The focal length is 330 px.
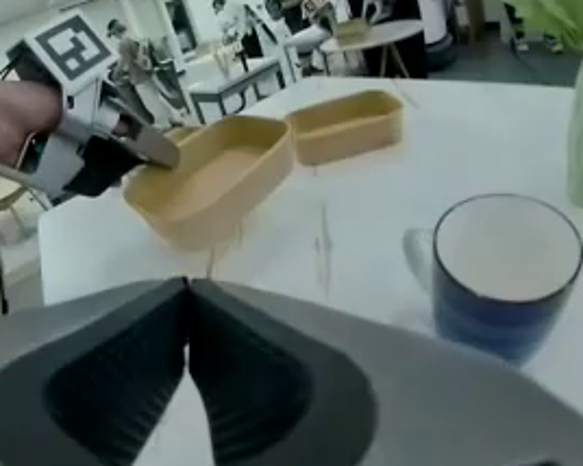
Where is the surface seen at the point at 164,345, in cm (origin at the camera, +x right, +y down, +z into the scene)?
(-3.6, 3.5, 9.7)

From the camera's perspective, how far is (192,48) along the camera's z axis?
4.301 m

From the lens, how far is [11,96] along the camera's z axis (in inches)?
7.12

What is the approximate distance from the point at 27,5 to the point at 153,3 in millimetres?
2045

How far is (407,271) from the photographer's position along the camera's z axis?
0.958 ft

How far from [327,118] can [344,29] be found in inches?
42.82

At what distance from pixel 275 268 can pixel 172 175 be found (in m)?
0.144

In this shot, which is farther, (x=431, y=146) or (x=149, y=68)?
(x=149, y=68)

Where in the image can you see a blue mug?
[507, 266]

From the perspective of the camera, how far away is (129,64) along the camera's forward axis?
3.213m

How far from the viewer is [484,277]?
6.30 inches

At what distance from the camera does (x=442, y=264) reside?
0.173m

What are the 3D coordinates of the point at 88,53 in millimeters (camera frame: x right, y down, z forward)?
(-171, -147, 213)

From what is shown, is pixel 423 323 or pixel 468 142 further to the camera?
pixel 468 142

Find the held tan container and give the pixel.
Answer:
[209,168]

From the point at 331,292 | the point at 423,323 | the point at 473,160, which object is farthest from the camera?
the point at 473,160

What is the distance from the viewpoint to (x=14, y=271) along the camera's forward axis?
6.151ft

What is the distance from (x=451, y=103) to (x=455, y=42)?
3.320m

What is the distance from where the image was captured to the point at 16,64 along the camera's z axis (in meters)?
0.195
